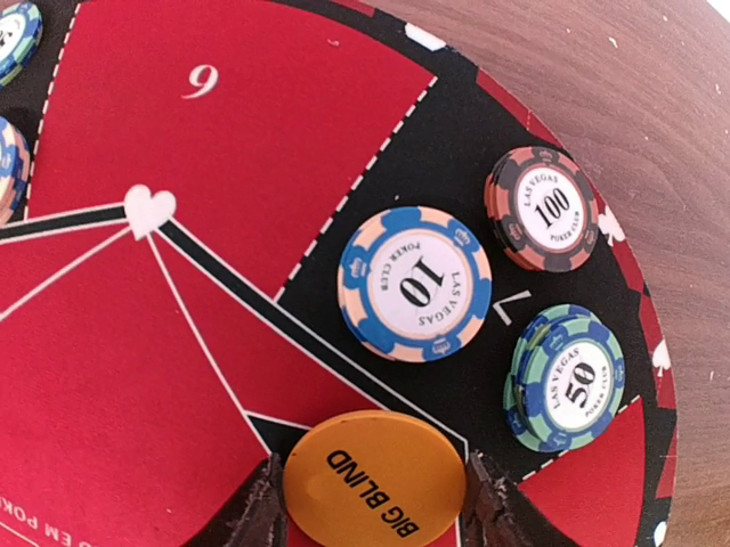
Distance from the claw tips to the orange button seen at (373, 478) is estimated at 2 millimetres.
